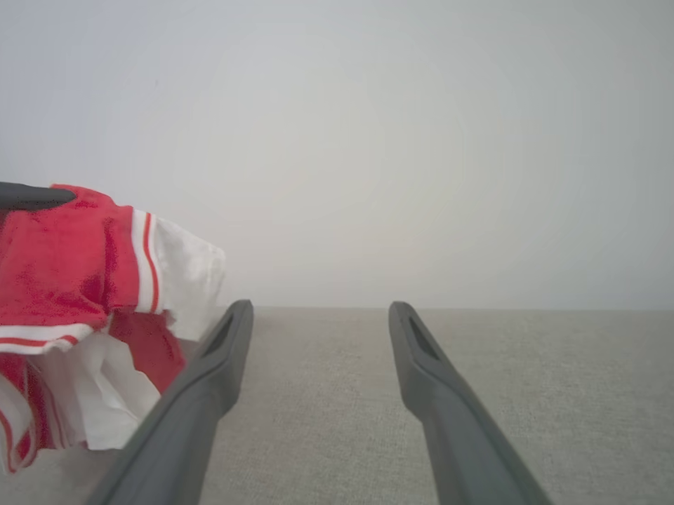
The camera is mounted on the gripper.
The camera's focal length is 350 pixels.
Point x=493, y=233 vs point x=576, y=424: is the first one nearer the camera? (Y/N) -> N
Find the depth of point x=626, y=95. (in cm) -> 42.9 cm from the camera.
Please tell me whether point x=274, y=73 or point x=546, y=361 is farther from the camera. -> Probably point x=274, y=73.
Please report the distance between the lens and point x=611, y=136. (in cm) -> Depth: 44.6 cm.
